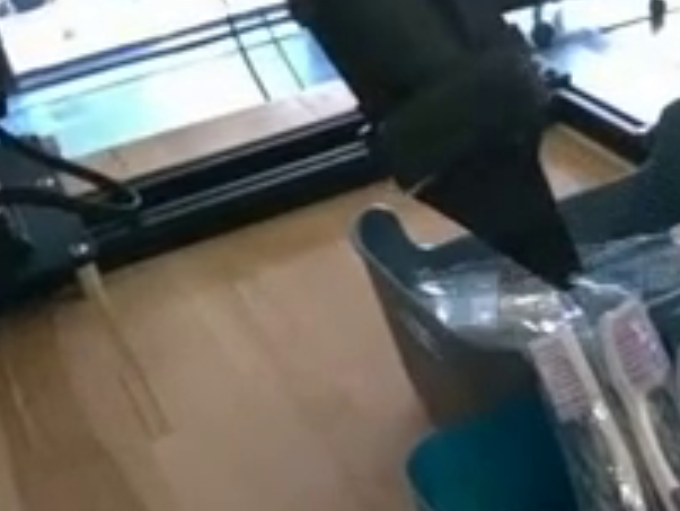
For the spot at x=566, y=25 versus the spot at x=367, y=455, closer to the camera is the spot at x=367, y=455.
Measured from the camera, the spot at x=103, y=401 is 531mm away.
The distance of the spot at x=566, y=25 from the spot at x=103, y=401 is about 3195mm.
